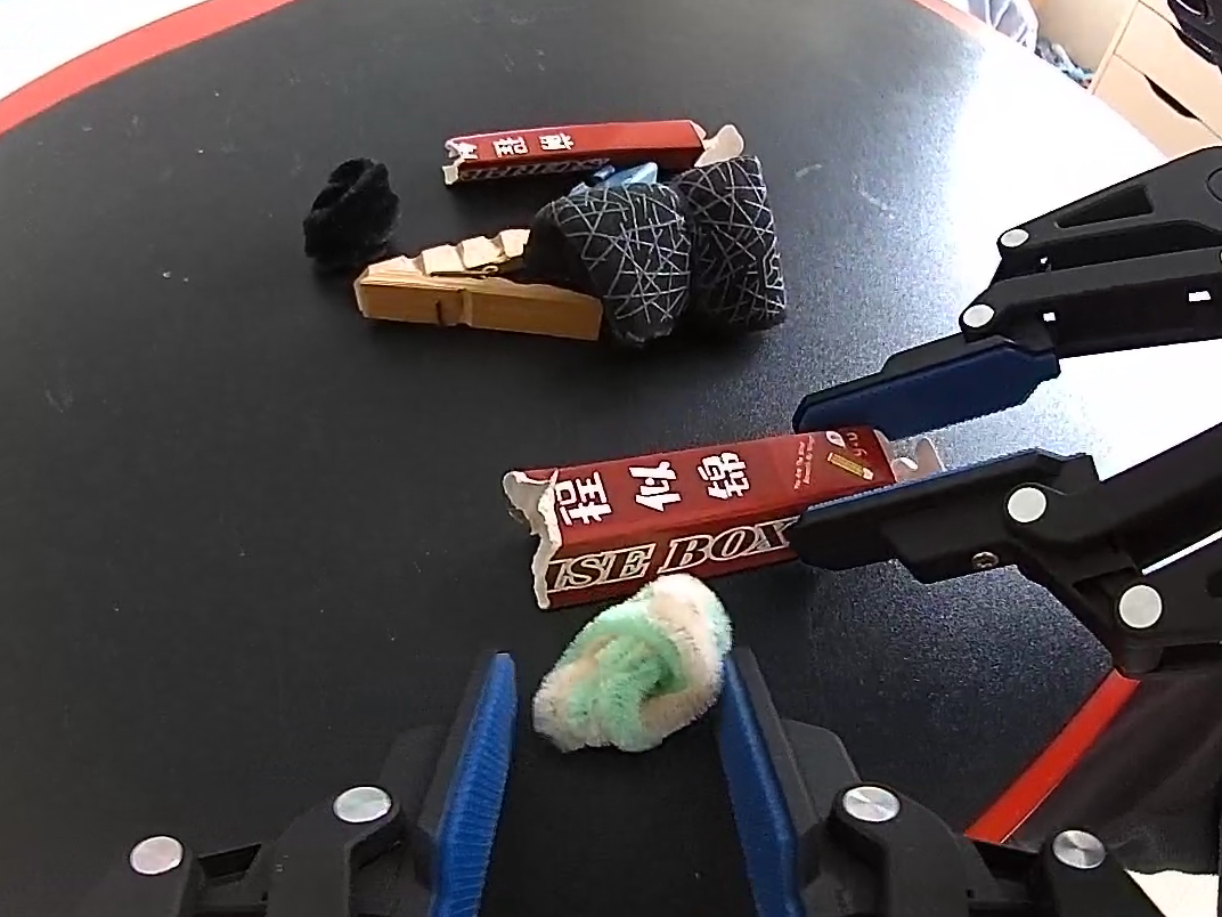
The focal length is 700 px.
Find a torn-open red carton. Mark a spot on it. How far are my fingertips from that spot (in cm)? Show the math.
Where the fingertips would meet: pixel (615, 684), depth ≈ 13.1 cm
Torn-open red carton: pixel (718, 508), depth ≈ 13.2 cm
Forward = object depth − fingertip depth = 13.2 − 13.1 = 0.1 cm
Right of the fingertips ≈ 2.0 cm
Down from the fingertips ≈ -3.4 cm
Total distance = √(forward² + right² + down²) = √(0.1² + 2.0² + (-3.4)²) = 3.9 cm
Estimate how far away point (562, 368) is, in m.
0.17
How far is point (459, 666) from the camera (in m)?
0.13
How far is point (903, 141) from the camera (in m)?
0.24
